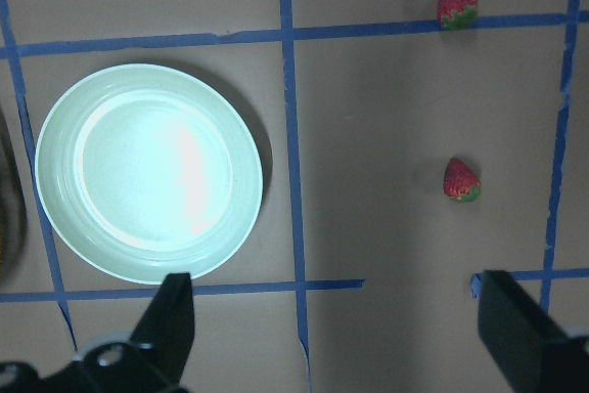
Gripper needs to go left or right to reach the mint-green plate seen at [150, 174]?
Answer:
left
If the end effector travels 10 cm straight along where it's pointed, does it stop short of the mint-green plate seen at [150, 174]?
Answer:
yes
